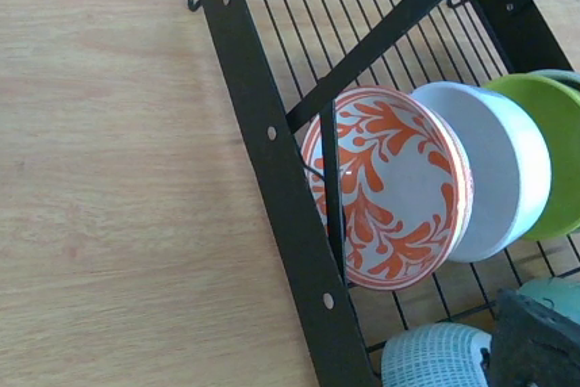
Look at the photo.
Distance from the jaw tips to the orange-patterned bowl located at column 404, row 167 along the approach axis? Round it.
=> ~22 centimeters
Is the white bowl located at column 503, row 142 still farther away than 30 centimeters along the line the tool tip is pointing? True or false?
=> false
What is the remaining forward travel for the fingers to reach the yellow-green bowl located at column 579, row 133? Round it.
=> ~22 centimeters
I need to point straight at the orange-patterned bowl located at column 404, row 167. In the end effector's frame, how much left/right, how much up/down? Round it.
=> right: 10 centimeters, then down: 9 centimeters
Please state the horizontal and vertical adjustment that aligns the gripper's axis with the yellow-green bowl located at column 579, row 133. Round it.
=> right: 21 centimeters, then down: 7 centimeters
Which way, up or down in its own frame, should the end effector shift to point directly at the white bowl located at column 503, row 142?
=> down
